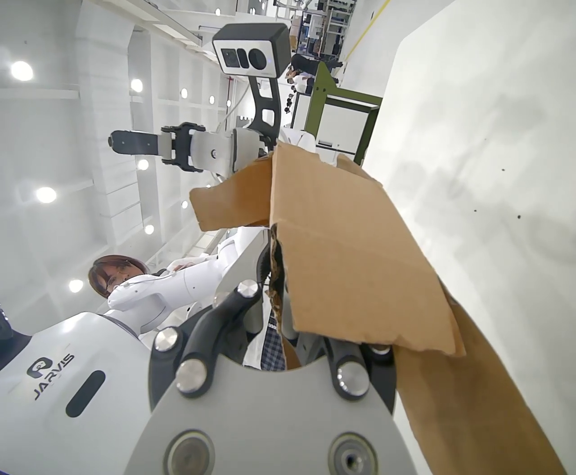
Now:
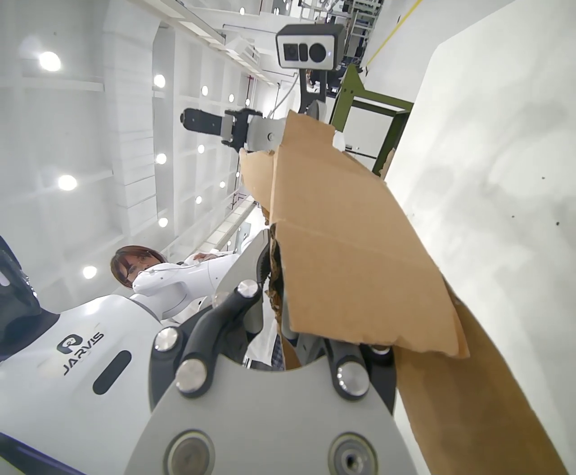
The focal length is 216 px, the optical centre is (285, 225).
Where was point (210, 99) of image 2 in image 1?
[190, 101]
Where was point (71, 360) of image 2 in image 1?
[41, 385]
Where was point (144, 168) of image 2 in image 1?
[126, 176]
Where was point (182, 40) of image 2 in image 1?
[158, 43]
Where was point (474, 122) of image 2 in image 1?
[441, 116]
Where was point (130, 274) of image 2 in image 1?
[110, 285]
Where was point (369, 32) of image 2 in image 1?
[345, 29]
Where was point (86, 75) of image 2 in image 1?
[60, 83]
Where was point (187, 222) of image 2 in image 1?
[174, 228]
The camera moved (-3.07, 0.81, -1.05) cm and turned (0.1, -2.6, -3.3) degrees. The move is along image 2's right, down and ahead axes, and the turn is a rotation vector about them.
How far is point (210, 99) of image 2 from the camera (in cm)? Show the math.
Match in image 1: (190, 101)
Lens distortion: small
With the camera's turn undone = (190, 101) rotated by (-0.1, 2.6, 3.3) degrees = (209, 99)
Disparity in x = 209 - 210 = -1 px, too small to triangulate
Depth ≈ 494.6 cm
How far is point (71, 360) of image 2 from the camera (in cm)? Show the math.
Match in image 1: (41, 385)
Lens distortion: too large to triangulate
Depth ≈ 27.9 cm
